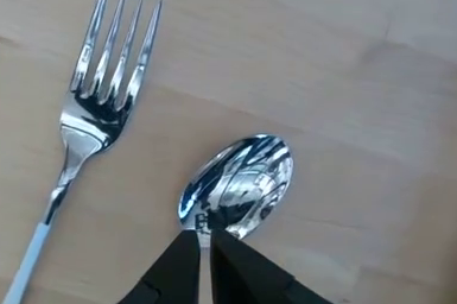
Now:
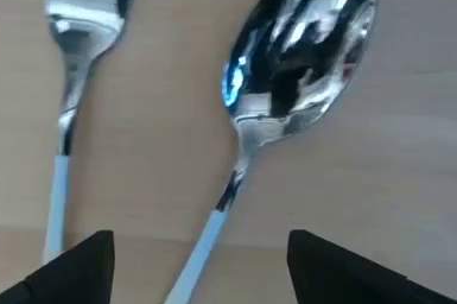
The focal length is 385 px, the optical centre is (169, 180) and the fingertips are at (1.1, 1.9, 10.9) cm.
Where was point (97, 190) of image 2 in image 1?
[64, 258]
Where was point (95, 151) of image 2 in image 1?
[69, 229]
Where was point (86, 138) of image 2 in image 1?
[64, 216]
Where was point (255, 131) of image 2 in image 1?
[199, 238]
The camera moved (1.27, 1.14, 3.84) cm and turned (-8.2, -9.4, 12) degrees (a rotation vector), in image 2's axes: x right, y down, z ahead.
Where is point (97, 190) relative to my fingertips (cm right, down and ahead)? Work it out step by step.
Match in image 1: (64, 258)
Lens distortion: small
With the camera's turn undone = (64, 258) rotated by (8.2, 9.4, -12) degrees = (142, 213)
Disparity in x = 142 - 97 = 45 px
Pixels from centre = 142 - 169 = -27 px
Depth = (focal length * move right - pixels from centre * move ahead) / disparity = (385 * 1.27 - (-27) * 3.84) / 45 = (488.95 - (-103.68)) / 45 = 592.63 / 45 = 13.2 cm
Right of the camera = (x - centre x) * depth / focal length = (97 - 169) * 13.2 / 385 = -2.5 cm
Down from the camera = (y - centre y) * depth / focal length = (190 - 180) * 13.2 / 385 = 0.3 cm
From the fingertips = (right, down, depth) - fingertips = (-2.5, 0.3, 13.2) - (1.1, 1.9, 10.9) = (-3.6, -1.6, 2.3) cm
Would the fingertips close on that exact spot? no
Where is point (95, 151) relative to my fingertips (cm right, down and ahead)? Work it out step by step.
Match in image 1: (69, 229)
Lens distortion: small
With the camera's turn undone = (69, 229) rotated by (8.2, 9.4, -12) degrees = (141, 186)
Disparity in x = 141 - 95 = 46 px
Pixels from centre = 141 - 169 = -28 px
Depth = (focal length * move right - pixels from centre * move ahead) / disparity = (385 * 1.27 - (-28) * 3.84) / 46 = (488.95 - (-107.52)) / 46 = 596.47 / 46 = 13.0 cm
Right of the camera = (x - centre x) * depth / focal length = (95 - 169) * 13.0 / 385 = -2.5 cm
Down from the camera = (y - centre y) * depth / focal length = (151 - 180) * 13.0 / 385 = -1.0 cm
From the fingertips = (right, down, depth) - fingertips = (-2.5, -1.0, 13.0) - (1.1, 1.9, 10.9) = (-3.6, -2.9, 2.1) cm
Would the fingertips close on that exact spot? no
